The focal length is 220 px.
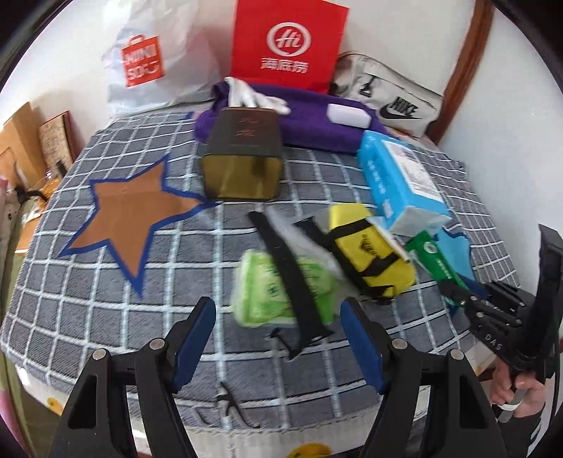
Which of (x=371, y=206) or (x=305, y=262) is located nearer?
(x=305, y=262)

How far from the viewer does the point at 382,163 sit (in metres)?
0.244

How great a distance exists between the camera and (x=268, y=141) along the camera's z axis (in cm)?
19.9

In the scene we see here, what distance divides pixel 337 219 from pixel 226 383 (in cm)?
17.2

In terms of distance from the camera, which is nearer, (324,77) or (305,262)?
(305,262)

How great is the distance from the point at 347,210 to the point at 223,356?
17.4cm

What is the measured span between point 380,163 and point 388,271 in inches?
5.90

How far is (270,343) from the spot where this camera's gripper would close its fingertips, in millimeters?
51

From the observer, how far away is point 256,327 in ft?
0.537

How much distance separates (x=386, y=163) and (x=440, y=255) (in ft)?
0.434

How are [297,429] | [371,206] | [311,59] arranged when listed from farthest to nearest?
[311,59] > [371,206] > [297,429]

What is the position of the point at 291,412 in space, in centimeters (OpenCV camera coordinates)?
(1.0, 12.7, 12.8)

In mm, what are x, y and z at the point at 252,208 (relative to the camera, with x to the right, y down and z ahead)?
(-27, -39, 228)

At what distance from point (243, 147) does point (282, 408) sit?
226 millimetres

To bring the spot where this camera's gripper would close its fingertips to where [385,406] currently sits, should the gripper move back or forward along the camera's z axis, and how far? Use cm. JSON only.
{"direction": "back", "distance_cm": 8.7}

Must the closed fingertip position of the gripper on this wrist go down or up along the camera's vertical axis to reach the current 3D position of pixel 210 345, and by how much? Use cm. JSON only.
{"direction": "down", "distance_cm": 4.3}

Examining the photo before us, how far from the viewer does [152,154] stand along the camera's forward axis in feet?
0.838

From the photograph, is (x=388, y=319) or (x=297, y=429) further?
(x=388, y=319)

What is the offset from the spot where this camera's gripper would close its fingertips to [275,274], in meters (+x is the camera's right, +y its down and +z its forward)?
(-0.002, -0.014, 0.023)

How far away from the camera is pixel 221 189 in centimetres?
21.9

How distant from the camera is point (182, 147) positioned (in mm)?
267

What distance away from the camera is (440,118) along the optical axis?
526 mm

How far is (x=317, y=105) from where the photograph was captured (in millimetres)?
409

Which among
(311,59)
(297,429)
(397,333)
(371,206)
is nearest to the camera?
(297,429)

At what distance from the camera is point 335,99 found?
405mm

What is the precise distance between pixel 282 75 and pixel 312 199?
1.105 feet

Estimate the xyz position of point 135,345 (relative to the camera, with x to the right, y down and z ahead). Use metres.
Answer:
(-0.117, 0.082, 0.135)
